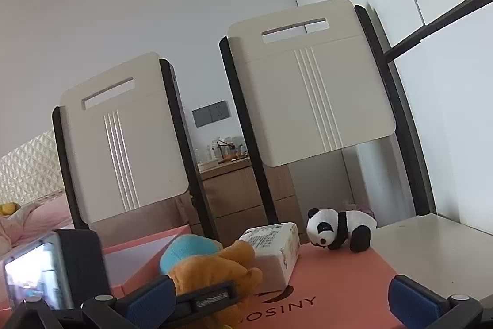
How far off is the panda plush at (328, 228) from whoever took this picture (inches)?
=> Along the camera's viewing axis, the panda plush at (328, 228) is 19.4 in out.
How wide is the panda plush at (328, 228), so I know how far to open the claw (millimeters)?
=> The span of the panda plush at (328, 228) from edge to edge is 57 mm.
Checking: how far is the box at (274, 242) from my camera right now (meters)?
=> From the lens, the box at (274, 242) is about 0.446 m away.
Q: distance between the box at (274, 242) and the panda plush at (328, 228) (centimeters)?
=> The Euclidean distance from the box at (274, 242) to the panda plush at (328, 228) measures 9.3 cm.
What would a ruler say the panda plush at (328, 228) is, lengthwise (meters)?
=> Tip to tip, the panda plush at (328, 228) measures about 0.100 m.
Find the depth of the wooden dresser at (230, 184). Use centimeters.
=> Seen from the camera, the wooden dresser at (230, 184) lies at a depth of 114.2 cm.
